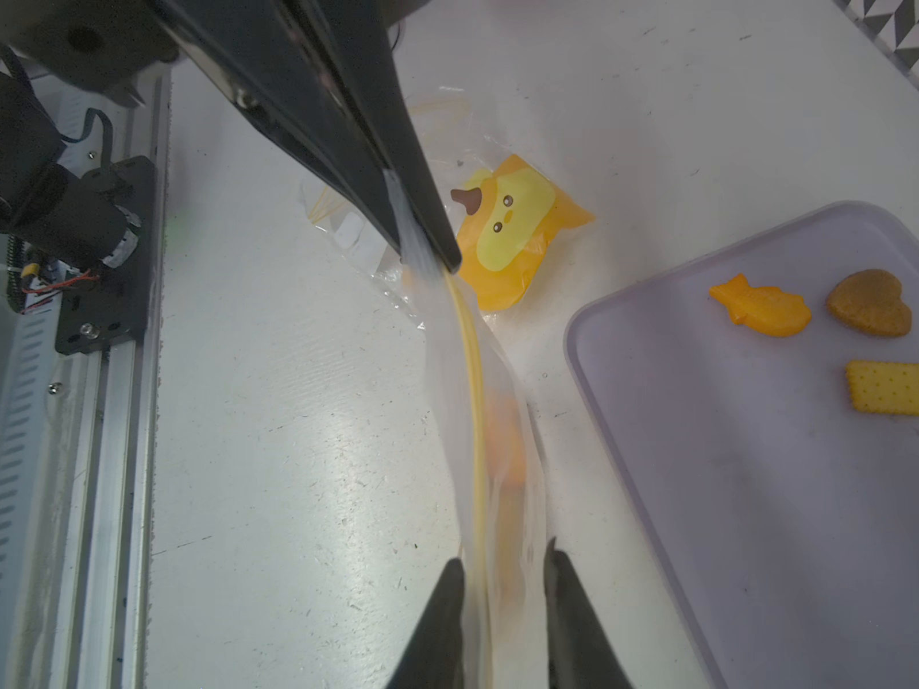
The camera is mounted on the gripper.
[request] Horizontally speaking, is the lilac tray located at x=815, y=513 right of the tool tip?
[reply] Yes
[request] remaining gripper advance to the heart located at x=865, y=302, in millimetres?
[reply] About 202 millimetres
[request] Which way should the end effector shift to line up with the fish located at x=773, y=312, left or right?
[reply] Right
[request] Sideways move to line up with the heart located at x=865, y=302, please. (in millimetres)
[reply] Right 275 millimetres
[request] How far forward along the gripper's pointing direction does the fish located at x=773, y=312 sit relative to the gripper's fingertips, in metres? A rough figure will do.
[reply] About 0.20 metres
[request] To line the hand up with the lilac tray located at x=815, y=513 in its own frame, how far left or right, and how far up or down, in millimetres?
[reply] Right 212 millimetres, down 105 millimetres
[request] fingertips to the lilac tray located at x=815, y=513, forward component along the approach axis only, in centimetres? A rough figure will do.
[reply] About 12 centimetres
